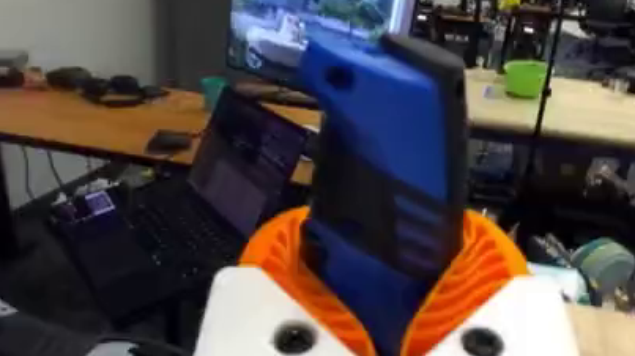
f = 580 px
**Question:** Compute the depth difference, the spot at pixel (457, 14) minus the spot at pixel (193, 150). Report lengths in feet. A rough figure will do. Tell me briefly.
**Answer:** Around 11 feet, I think.

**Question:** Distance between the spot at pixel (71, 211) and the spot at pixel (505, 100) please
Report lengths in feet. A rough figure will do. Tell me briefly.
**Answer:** About 6 feet.

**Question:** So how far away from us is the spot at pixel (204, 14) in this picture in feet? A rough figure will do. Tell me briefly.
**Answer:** 10 feet, roughly.

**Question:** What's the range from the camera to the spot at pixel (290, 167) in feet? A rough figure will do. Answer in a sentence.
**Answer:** It's roughly 3 feet from the lens.

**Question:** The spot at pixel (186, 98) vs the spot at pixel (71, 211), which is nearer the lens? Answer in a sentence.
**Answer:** I'd say the spot at pixel (71, 211).

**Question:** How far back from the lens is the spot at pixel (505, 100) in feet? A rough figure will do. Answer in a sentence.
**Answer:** The spot at pixel (505, 100) sits about 8 feet away.

